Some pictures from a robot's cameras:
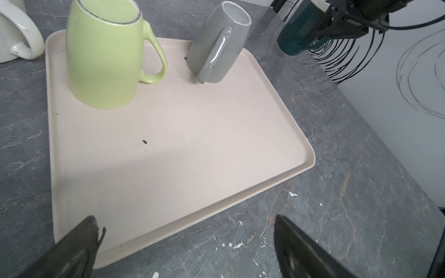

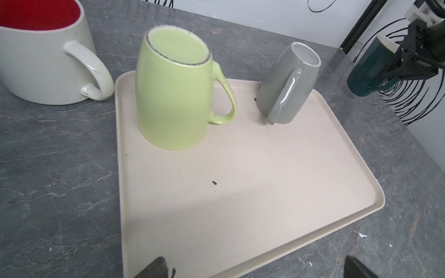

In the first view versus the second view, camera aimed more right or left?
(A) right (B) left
A
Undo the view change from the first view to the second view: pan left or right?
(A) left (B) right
B
